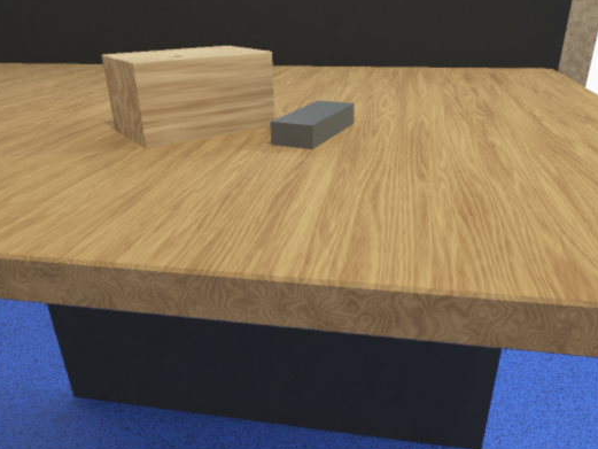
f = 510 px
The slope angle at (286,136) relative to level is 90 deg.
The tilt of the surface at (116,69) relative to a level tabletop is 90 deg.
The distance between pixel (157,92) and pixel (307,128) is 13.4cm.
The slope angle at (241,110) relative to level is 90 deg.
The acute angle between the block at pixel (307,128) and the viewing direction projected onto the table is 26 deg.
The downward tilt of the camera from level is 24 deg.
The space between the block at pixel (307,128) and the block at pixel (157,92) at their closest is 3.1cm.
